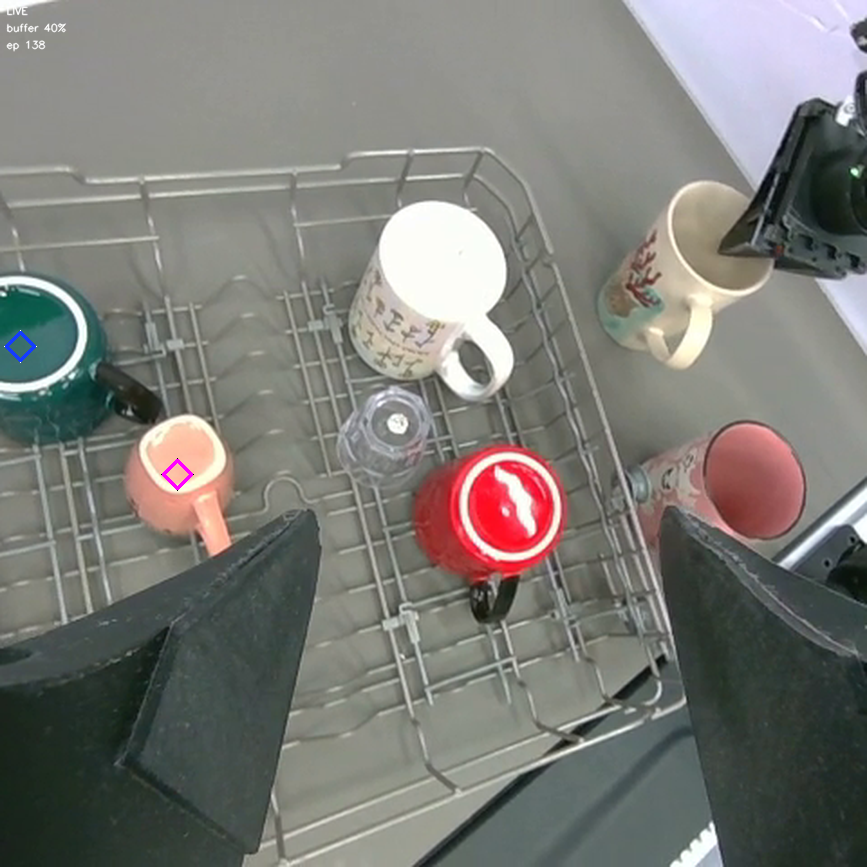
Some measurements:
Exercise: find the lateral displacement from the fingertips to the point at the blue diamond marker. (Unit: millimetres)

Left 265mm

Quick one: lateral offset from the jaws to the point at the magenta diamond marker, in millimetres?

Left 177mm

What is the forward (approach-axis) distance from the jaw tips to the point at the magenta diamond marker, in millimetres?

159mm

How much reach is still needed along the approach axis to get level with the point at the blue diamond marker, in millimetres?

210mm

